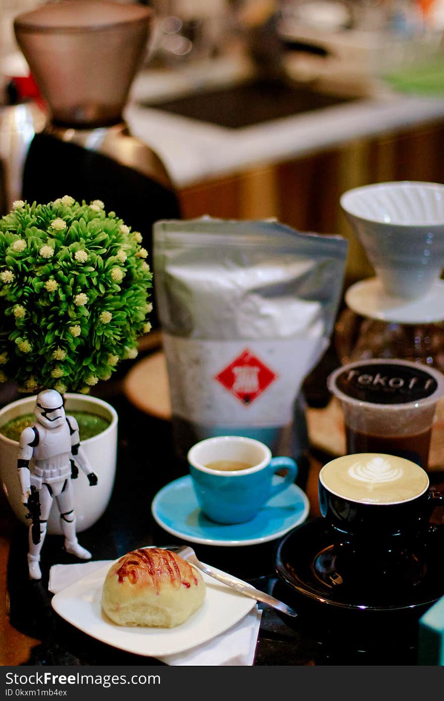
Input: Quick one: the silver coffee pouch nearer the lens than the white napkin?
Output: No
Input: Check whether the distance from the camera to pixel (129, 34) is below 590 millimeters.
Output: No
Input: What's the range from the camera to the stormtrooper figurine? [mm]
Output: 983
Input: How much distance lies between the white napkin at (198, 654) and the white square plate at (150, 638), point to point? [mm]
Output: 36
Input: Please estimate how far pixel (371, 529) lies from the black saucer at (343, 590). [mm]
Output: 54
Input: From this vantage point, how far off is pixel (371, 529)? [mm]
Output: 943
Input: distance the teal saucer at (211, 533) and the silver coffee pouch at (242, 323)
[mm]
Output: 200
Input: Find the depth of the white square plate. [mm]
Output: 912
